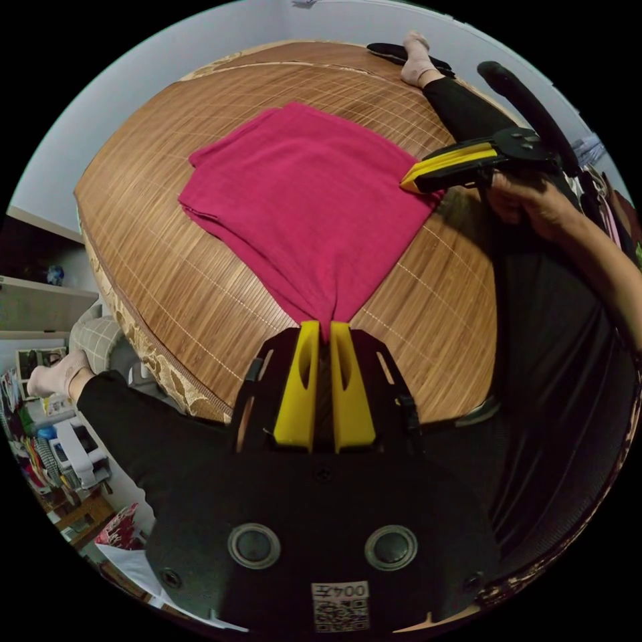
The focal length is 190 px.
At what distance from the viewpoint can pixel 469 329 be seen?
23.2 cm

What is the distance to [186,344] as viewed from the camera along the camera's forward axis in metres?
0.219

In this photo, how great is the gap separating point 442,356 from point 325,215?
9.62 inches

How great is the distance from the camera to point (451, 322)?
9.05 inches

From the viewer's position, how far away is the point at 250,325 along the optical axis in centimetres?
22.3

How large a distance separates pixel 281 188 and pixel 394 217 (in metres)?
0.157

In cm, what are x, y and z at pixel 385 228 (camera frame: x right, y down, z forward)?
(8.1, -12.8, 21.7)

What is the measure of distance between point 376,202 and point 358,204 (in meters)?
0.027

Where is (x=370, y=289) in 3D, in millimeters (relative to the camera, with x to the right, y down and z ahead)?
(57, -45, 220)

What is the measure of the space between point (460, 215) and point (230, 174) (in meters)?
0.367

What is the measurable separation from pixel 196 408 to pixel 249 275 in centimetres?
20.7

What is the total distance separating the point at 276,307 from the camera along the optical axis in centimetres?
22.5

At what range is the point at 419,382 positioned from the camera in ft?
0.751

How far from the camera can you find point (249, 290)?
0.224m

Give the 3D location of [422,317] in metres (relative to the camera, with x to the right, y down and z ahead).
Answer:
(0.131, -0.013, 0.228)

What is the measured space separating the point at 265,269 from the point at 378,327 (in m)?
0.154

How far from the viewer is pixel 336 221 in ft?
0.704

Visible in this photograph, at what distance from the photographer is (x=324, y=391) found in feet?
0.723
